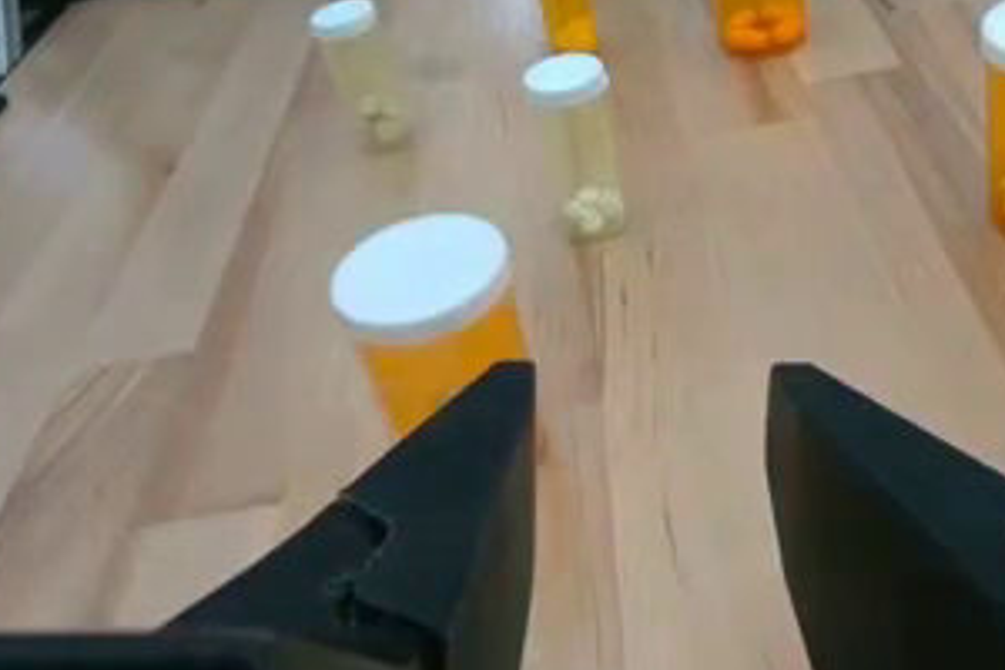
A gripper closing on the round white cap @ column 423, row 276 needs an opening of about 0.043 meters.
Looking through the camera, the round white cap @ column 423, row 276 is about 0.265 meters away.
